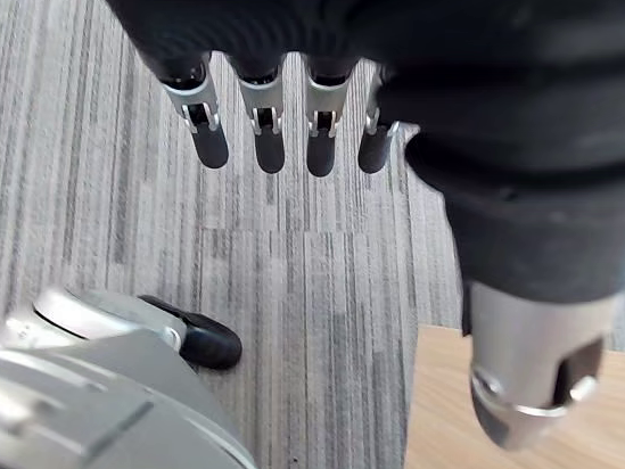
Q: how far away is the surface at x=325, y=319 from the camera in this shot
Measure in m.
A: 0.624
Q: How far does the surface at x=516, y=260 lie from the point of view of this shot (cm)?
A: 5.6
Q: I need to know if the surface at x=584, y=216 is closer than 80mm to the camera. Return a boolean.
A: True
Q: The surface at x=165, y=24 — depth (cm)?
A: 6.1
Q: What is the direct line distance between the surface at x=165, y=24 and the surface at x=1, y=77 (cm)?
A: 66.5
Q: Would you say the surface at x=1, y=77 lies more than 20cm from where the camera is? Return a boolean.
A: True
